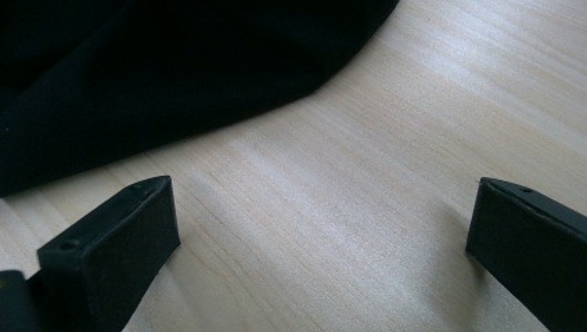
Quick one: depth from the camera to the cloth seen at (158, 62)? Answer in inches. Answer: around 5.8 in
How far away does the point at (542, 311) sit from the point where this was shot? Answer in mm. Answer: around 67 mm
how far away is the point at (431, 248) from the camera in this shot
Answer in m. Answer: around 0.123 m
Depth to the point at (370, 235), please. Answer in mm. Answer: around 125 mm
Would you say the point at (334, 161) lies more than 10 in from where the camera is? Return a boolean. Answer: false
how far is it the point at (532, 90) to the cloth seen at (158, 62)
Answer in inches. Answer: around 7.4 in
